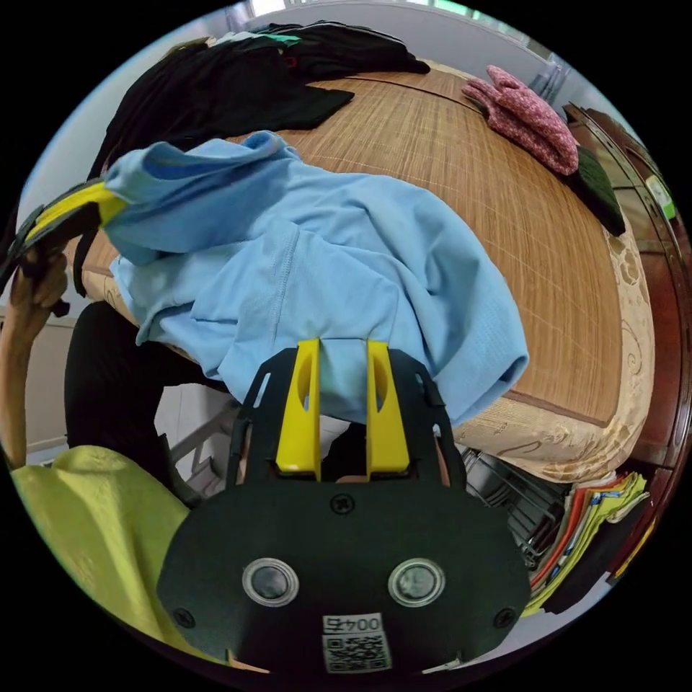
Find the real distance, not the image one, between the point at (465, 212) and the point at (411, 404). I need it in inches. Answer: 9.9 inches
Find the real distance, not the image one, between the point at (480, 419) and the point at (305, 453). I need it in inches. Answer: 7.6 inches
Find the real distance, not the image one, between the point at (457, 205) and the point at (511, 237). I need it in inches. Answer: 3.4 inches
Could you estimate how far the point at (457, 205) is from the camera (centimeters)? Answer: 18.9 centimeters
